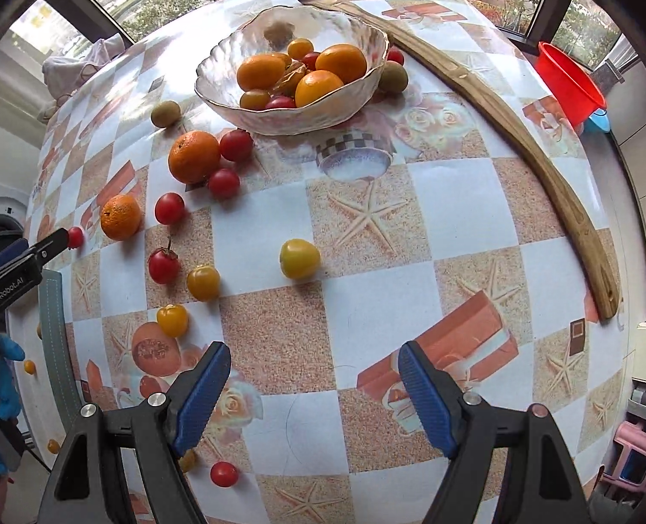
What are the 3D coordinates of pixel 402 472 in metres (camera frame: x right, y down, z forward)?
(0.052, 0.132, 0.121)

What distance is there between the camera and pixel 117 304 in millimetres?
165

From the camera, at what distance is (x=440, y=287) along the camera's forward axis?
13.8 cm

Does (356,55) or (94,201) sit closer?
(356,55)

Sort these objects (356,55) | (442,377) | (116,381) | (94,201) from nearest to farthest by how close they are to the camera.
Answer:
1. (442,377)
2. (356,55)
3. (116,381)
4. (94,201)

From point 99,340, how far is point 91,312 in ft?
0.094

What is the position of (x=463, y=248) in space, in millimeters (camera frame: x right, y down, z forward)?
(83, -9, 140)

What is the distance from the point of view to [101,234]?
0.589 ft

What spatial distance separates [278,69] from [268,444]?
25.2cm

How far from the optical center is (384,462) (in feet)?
0.409

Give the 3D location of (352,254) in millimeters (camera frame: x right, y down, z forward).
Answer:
(17, -4, 148)

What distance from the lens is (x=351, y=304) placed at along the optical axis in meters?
0.143

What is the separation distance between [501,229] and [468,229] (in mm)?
25

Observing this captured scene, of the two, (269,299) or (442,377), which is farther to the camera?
(269,299)

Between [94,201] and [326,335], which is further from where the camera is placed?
[94,201]

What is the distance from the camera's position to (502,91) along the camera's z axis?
0.493 ft

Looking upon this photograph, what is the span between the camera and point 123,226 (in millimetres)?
153

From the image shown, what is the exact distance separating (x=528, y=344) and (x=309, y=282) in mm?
147

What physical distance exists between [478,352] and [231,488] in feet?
0.640

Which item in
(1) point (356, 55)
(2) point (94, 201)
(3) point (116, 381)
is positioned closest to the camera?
(1) point (356, 55)

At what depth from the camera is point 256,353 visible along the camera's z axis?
146 mm

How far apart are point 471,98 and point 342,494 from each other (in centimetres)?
29.3

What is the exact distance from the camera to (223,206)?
0.163 metres
